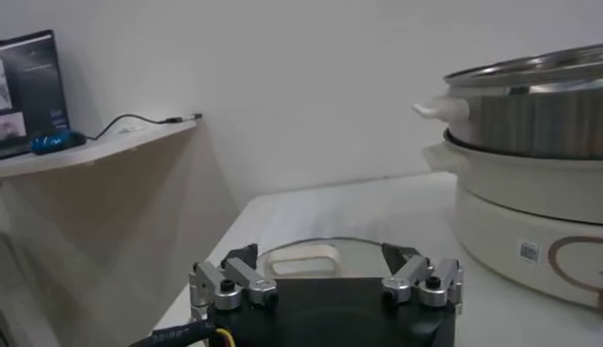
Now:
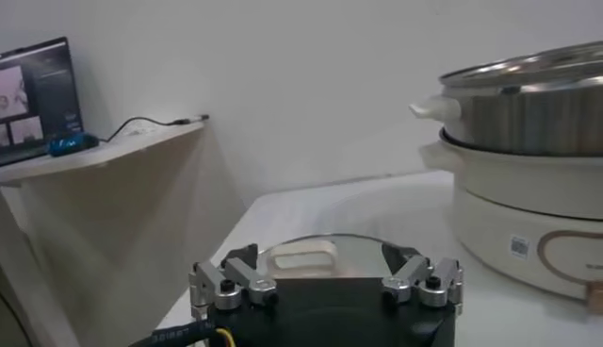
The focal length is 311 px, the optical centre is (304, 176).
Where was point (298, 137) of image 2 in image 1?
[294, 137]
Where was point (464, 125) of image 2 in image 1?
[471, 126]
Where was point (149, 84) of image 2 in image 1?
[140, 81]
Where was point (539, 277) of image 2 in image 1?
[549, 284]
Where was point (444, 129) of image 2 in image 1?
[448, 130]
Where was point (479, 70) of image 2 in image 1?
[486, 70]
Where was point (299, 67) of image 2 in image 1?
[296, 66]
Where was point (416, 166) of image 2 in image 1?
[418, 168]
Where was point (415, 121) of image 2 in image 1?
[416, 122]
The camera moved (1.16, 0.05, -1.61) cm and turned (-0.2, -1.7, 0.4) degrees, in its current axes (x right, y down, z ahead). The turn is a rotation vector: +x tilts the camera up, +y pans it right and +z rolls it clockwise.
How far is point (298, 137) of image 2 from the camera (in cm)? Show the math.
In image 1: (294, 137)
Lens distortion: small
With the camera's turn undone = (294, 137) rotated by (0.2, 1.7, -0.4) degrees = (303, 136)
Shift in x = 303 − 298 = 5 px, too small to triangulate
Depth ≈ 73.1 cm
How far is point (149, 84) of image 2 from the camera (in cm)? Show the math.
In image 1: (140, 81)
Lens distortion: small
With the camera's turn undone = (140, 81) rotated by (0.2, 1.7, -0.4) degrees = (151, 82)
Shift in x = 151 − 149 = 2 px, too small to triangulate
Depth ≈ 75.0 cm
